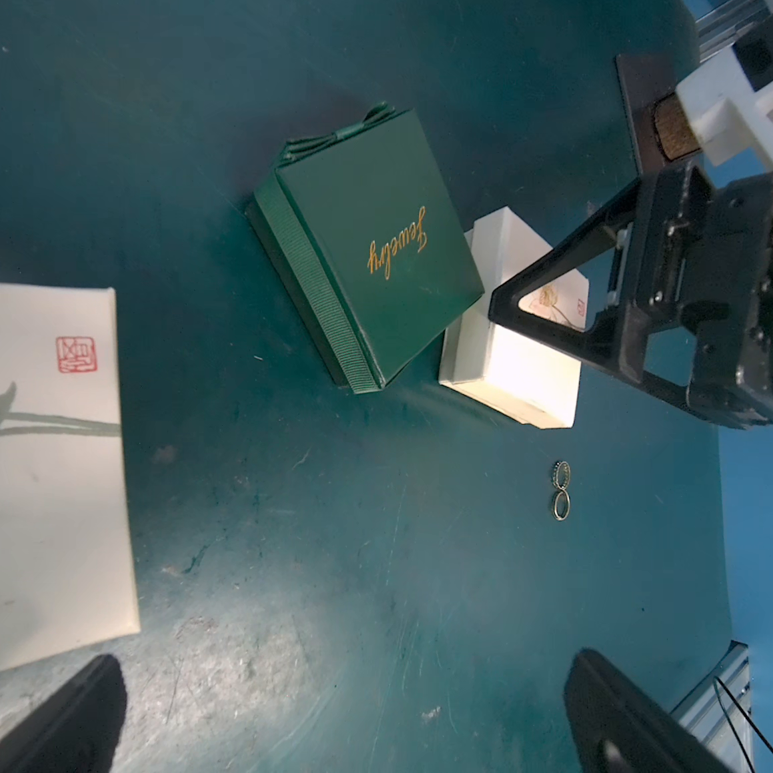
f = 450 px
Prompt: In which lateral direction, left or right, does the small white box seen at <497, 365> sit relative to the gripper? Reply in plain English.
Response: Right.

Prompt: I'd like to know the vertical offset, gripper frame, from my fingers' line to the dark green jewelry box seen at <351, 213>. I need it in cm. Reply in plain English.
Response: Estimate: 7.0 cm up.

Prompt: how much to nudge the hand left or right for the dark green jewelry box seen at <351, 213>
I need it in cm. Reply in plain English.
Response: I'd say 0.2 cm to the right.

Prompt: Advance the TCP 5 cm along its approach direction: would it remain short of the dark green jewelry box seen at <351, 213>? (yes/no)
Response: Yes

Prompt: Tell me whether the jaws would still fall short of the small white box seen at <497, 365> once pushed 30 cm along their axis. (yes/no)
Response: No

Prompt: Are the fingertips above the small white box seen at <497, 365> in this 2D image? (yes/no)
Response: No.

